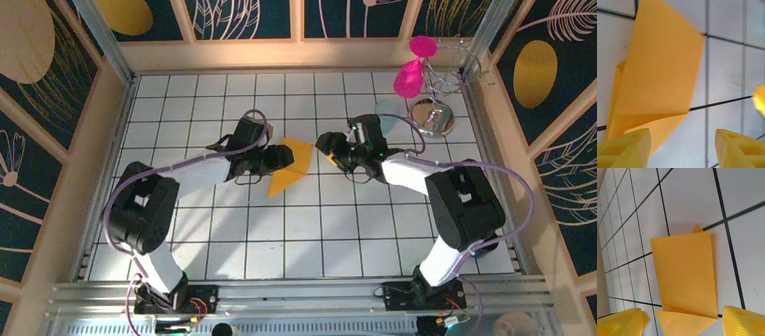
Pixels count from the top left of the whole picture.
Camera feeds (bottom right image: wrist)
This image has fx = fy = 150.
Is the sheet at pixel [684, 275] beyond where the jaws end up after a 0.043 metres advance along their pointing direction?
yes
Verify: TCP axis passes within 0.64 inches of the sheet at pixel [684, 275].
no
